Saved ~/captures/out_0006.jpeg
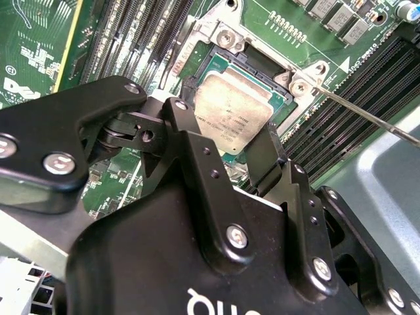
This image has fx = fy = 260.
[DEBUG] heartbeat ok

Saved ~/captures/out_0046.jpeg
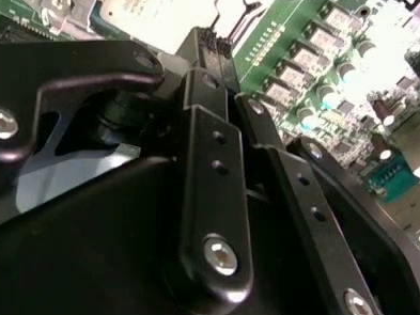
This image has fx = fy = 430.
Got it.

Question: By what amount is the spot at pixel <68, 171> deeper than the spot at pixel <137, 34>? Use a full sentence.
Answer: The front-to-back separation from the spot at pixel <137, 34> back to the spot at pixel <68, 171> is 0.033 m.

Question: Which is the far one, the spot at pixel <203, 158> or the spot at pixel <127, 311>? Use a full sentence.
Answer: Checking the spot at pixel <203, 158> against the spot at pixel <127, 311>, the farther from the camera turns out to be the spot at pixel <203, 158>.

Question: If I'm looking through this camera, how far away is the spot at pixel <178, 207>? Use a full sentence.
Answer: The picture puts the spot at pixel <178, 207> at a depth of 0.078 m.

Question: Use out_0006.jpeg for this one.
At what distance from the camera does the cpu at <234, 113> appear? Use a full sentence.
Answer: The z-distance from the camera to the cpu at <234, 113> is 0.143 m.

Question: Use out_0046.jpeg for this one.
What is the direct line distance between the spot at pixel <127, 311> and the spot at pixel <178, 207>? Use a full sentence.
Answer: The vector from the spot at pixel <127, 311> to the spot at pixel <178, 207> has a length of 0.022 m.

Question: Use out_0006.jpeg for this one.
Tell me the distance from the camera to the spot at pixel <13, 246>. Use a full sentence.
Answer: The spot at pixel <13, 246> has a depth from the camera of 0.062 m.

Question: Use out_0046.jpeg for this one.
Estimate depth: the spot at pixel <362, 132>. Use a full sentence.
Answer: The spot at pixel <362, 132> appears at a camera distance of 0.227 m.

